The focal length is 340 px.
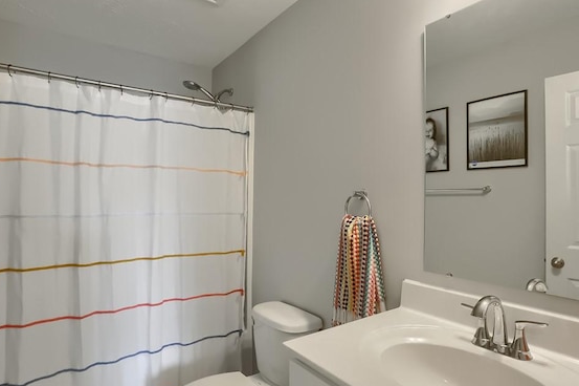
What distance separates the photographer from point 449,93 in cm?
110

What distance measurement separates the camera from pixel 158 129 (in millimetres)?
1847

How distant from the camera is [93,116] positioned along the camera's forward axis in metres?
1.71

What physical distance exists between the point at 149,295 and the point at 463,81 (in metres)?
1.77

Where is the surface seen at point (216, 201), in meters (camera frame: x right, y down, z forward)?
(-0.44, 0.05, 2.03)

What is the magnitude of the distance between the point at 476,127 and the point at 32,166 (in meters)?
1.83

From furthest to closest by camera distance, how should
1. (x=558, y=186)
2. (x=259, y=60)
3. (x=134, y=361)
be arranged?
(x=259, y=60), (x=134, y=361), (x=558, y=186)

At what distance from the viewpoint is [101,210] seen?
5.65 ft

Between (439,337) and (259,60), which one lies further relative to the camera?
(259,60)

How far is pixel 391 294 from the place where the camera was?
128 cm

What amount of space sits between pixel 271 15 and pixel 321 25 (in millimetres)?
453

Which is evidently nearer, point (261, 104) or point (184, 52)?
point (261, 104)

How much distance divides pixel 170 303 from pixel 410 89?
1.63 meters

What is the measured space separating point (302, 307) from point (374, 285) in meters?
0.60

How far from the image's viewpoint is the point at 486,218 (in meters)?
1.02

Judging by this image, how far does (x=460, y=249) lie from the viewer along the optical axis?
107 cm

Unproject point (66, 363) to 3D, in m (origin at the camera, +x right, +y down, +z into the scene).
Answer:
(-1.07, 0.82, 1.65)

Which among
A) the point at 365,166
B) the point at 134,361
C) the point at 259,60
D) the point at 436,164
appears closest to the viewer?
the point at 436,164

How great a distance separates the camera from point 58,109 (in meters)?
1.62

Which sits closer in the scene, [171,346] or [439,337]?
[439,337]

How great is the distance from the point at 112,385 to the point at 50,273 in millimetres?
661

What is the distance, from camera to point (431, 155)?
1145 mm

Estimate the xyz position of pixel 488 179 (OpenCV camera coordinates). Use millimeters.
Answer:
(617, -40, 1020)
